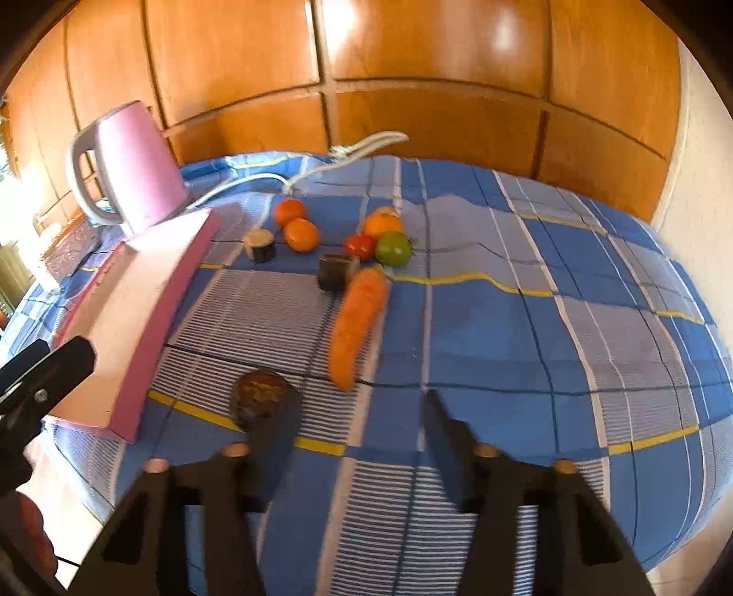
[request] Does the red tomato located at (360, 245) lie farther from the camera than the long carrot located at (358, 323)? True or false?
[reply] true
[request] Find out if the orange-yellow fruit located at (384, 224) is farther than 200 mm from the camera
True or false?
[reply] true
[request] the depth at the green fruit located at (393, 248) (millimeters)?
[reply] around 248 mm
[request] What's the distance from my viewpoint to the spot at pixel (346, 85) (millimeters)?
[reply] around 362 mm
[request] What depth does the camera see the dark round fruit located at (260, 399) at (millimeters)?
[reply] around 153 mm
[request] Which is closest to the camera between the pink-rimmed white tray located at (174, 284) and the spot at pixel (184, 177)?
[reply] the pink-rimmed white tray located at (174, 284)
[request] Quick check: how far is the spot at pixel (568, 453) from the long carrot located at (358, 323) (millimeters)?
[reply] around 172 mm
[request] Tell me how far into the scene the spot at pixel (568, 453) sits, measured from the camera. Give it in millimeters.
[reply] around 129 mm
